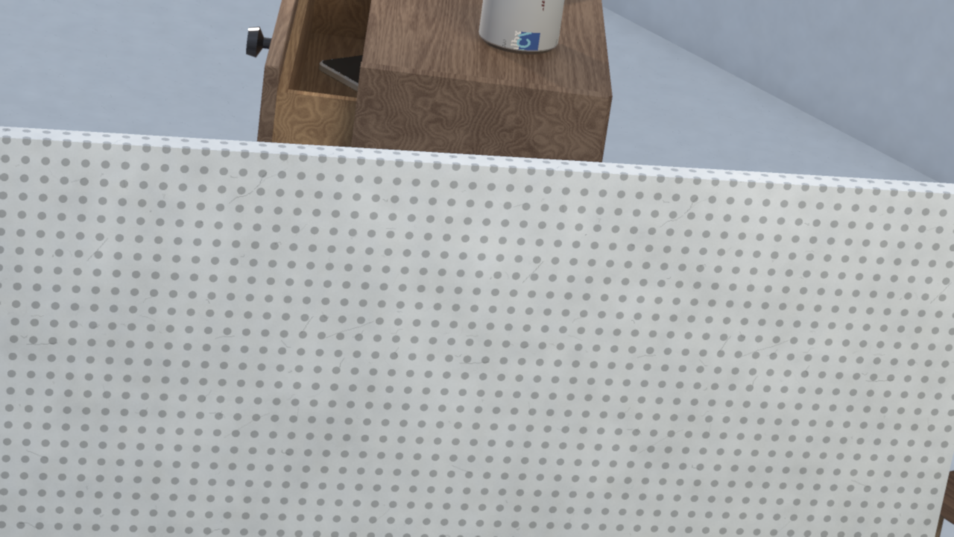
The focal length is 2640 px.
**Question:** Where along the depth axis is the spot at column 345, row 49, counting from the camera?
**Answer:** 8.2 ft

**Question:** How much extra distance from the camera does the spot at column 494, row 19 have compared with the spot at column 321, row 224?
**Answer:** 1.1 ft

**Question:** Determine whether the spot at column 915, row 43 or the spot at column 30, row 429 is closer to the camera.
**Answer:** the spot at column 30, row 429

**Question:** Distance of the spot at column 494, row 19 relative to the spot at column 345, row 49?
**Answer:** 1.2 ft

**Question:** How far into the scene is the spot at column 826, row 236, counting from the camera?
**Answer:** 6.2 ft

**Question:** Tell me how far into the scene the spot at column 504, row 80 sits, measured from the camera.
**Answer:** 6.9 ft

